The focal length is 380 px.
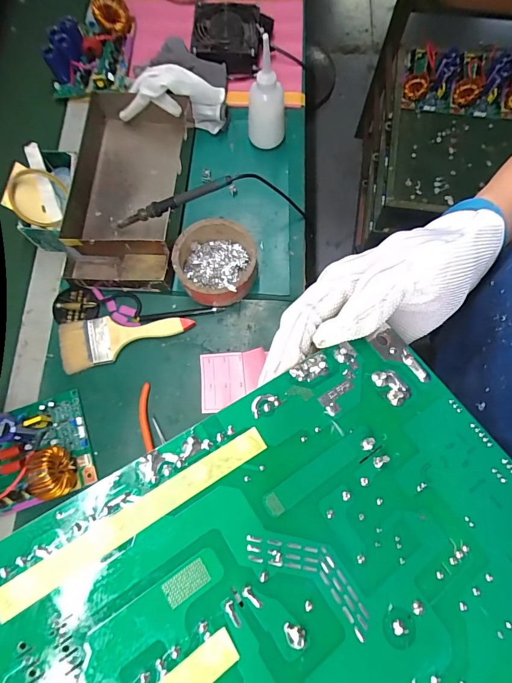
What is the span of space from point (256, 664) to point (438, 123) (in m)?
1.32

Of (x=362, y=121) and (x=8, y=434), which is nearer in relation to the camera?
(x=8, y=434)

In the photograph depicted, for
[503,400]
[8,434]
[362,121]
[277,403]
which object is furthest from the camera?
[362,121]

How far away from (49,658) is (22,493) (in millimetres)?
478

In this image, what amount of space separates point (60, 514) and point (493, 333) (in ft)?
0.74

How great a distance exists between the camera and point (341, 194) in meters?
1.54

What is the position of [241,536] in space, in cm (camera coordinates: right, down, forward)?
(-0.5, 7.2, 13.8)

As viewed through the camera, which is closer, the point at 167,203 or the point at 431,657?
the point at 431,657

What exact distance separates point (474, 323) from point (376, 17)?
2.34m

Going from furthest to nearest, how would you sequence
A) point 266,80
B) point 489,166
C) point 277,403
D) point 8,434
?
point 489,166, point 266,80, point 8,434, point 277,403

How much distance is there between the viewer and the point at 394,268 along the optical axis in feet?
0.57

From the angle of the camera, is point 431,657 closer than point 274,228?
Yes

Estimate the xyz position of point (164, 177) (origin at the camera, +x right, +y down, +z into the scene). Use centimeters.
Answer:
(-15.5, -27.8, 64.0)

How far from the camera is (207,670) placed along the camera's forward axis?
119 millimetres

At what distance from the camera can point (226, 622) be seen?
126mm

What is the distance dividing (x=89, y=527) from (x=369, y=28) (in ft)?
7.88

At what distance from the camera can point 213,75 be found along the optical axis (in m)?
0.68

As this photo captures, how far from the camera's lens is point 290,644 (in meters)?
0.12

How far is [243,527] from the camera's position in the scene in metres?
0.14

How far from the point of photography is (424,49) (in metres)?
1.10

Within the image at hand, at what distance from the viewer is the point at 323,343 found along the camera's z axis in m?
0.18

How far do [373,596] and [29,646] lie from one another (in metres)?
0.11

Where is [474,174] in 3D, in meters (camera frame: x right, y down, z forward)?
(0.606, -0.461, 1.040)
